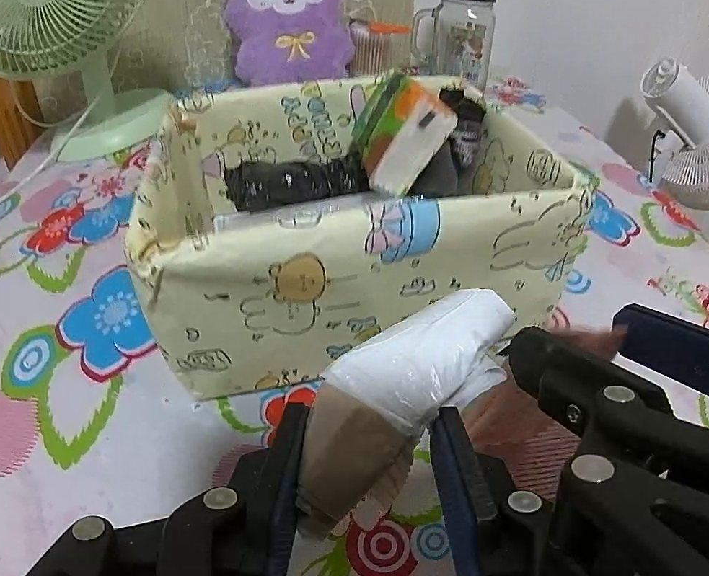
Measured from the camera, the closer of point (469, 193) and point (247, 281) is point (247, 281).
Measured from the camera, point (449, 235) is 161 millimetres away.
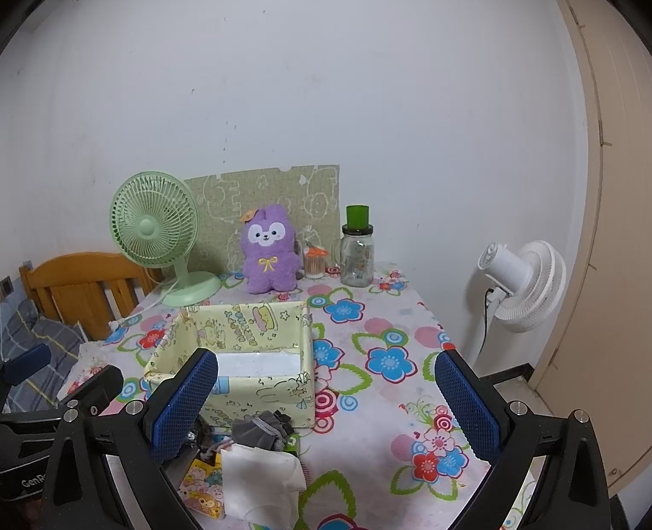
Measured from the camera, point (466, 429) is 69 millimetres away.
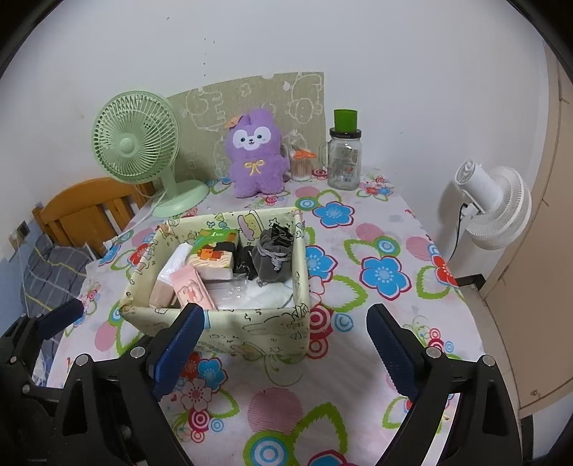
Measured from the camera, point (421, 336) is 221 millimetres away.
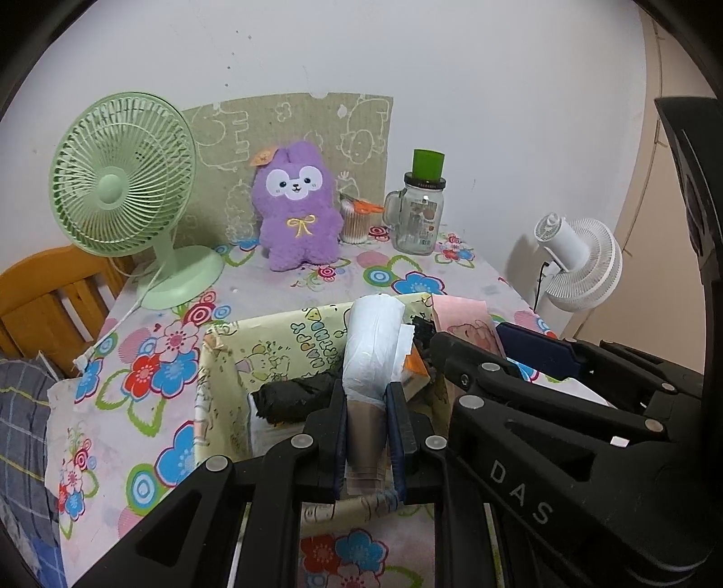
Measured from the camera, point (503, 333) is 144 millimetres away.
